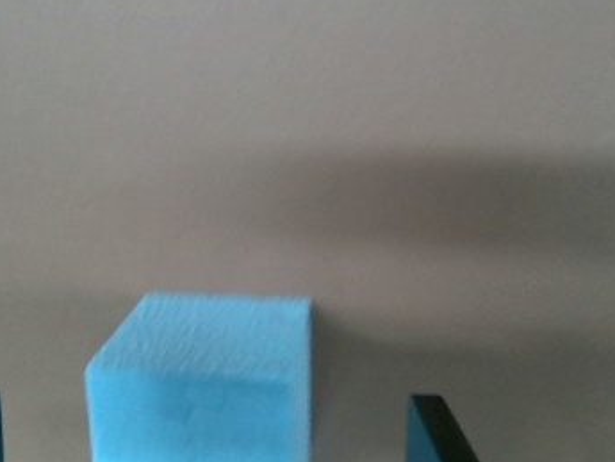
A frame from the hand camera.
Query: How far is the blue block near <198, 389> from my fingertips?
Result: approx. 2.2 cm
